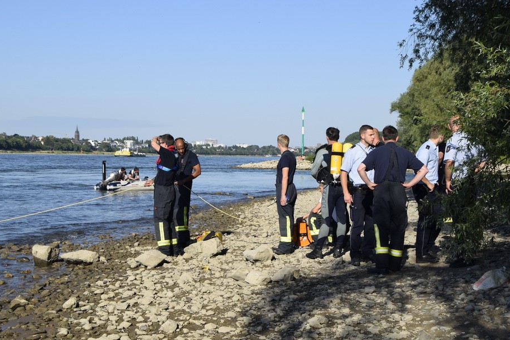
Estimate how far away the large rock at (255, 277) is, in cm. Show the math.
Edge pixels: (245, 277), (270, 279)
Real size ≈ 35.8 cm
Size in the image = sqrt((270 - 245)^2 + (279 - 277)^2) = 25 px
Focal length ≈ 520 px
Distance = focal length * real size / size in the image = 520 * 35.8 / 25 = 744.6 cm
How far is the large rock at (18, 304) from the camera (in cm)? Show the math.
Edge pixels: (9, 307), (27, 301)
Real size ≈ 27.1 cm
Size in the image = sqrt((27 - 9)^2 + (307 - 301)^2) = 19 px
Distance = focal length * real size / size in the image = 520 * 27.1 / 19 = 741.7 cm
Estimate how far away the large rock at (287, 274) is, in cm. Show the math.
Edge pixels: (273, 274), (299, 274)
Real size ≈ 36.2 cm
Size in the image = 299 - 273 = 26 px
Distance = focal length * real size / size in the image = 520 * 36.2 / 26 = 724.0 cm
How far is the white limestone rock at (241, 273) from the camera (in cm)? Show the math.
Edge pixels: (231, 272), (249, 272)
Real size ≈ 26.7 cm
Size in the image = 249 - 231 = 18 px
Distance = focal length * real size / size in the image = 520 * 26.7 / 18 = 771.3 cm
